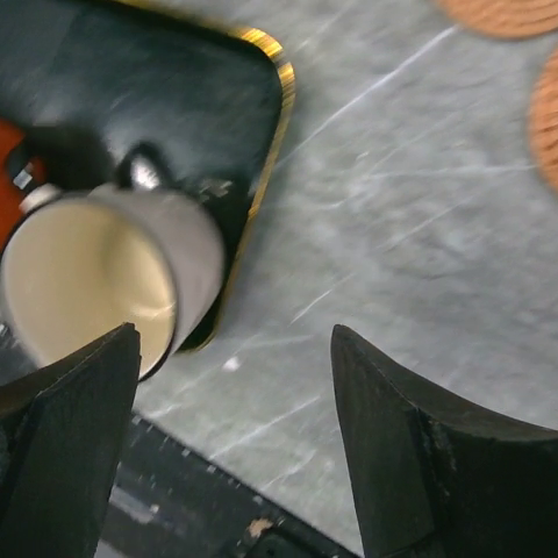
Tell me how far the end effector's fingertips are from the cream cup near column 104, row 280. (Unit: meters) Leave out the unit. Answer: 0.138
